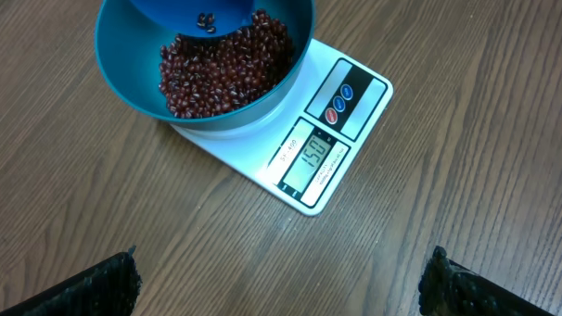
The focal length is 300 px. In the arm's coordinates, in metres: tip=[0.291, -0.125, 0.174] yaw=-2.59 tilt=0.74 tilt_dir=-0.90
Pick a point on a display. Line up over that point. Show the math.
Display: at (314, 152)
Spot straight below the gripper: (305, 256)
Offset right in the image ~ 0.009 m
Offset up in the image ~ 0.092 m
Image right, in the arm's axes = (cos(yaw), sin(yaw)) = (cos(-2.59), sin(-2.59)) = (-0.852, -0.524)
Image up, in the arm's axes = (-sin(yaw), cos(yaw)) = (0.524, -0.852)
Move = offset right * image right + offset up * image up = 0.009 * (-0.852, -0.524) + 0.092 * (0.524, -0.852) = (0.041, -0.083) m
Target = tip + move = (0.291, -0.125) + (0.041, -0.083) = (0.332, -0.208) m
Distance to move = sqrt(0.041**2 + (-0.083)**2) = 0.093 m
Lined up already (within 0.02 m)? 0.093 >= 0.02, so no
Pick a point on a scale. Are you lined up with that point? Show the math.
Scale: at (291, 150)
Spot straight below the gripper: (305, 256)
Offset right in the image ~ -0.011 m
Offset up in the image ~ 0.093 m
Image right, in the arm's axes = (cos(yaw), sin(yaw)) = (cos(-2.59), sin(-2.59)) = (-0.852, -0.524)
Image up, in the arm's axes = (-sin(yaw), cos(yaw)) = (0.524, -0.852)
Move = offset right * image right + offset up * image up = -0.011 * (-0.852, -0.524) + 0.093 * (0.524, -0.852) = (0.058, -0.073) m
Target = tip + move = (0.291, -0.125) + (0.058, -0.073) = (0.349, -0.198) m
Distance to move = sqrt(0.058**2 + (-0.073)**2) = 0.093 m
Lined up (within 0.02 m)? 0.093 >= 0.02, so no
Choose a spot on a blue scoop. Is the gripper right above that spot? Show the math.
Blue scoop: at (174, 11)
Spot straight below the gripper: (305, 256)
Offset right in the image ~ -0.103 m
Offset up in the image ~ 0.194 m
Image right, in the arm's axes = (cos(yaw), sin(yaw)) = (cos(-2.59), sin(-2.59)) = (-0.852, -0.524)
Image up, in the arm's axes = (-sin(yaw), cos(yaw)) = (0.524, -0.852)
Move = offset right * image right + offset up * image up = -0.103 * (-0.852, -0.524) + 0.194 * (0.524, -0.852) = (0.189, -0.111) m
Target = tip + move = (0.291, -0.125) + (0.189, -0.111) = (0.480, -0.236) m
Distance to move = sqrt(0.189**2 + (-0.111)**2) = 0.219 m
Lined up (within 0.02 m)? 0.219 >= 0.02, so no
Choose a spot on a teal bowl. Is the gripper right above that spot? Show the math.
Teal bowl: at (131, 37)
Spot straight below the gripper: (305, 256)
Offset right in the image ~ -0.145 m
Offset up in the image ~ 0.178 m
Image right, in the arm's axes = (cos(yaw), sin(yaw)) = (cos(-2.59), sin(-2.59)) = (-0.852, -0.524)
Image up, in the arm's axes = (-sin(yaw), cos(yaw)) = (0.524, -0.852)
Move = offset right * image right + offset up * image up = -0.145 * (-0.852, -0.524) + 0.178 * (0.524, -0.852) = (0.217, -0.076) m
Target = tip + move = (0.291, -0.125) + (0.217, -0.076) = (0.508, -0.201) m
Distance to move = sqrt(0.217**2 + (-0.076)**2) = 0.230 m
Lined up (within 0.02 m)? 0.230 >= 0.02, so no
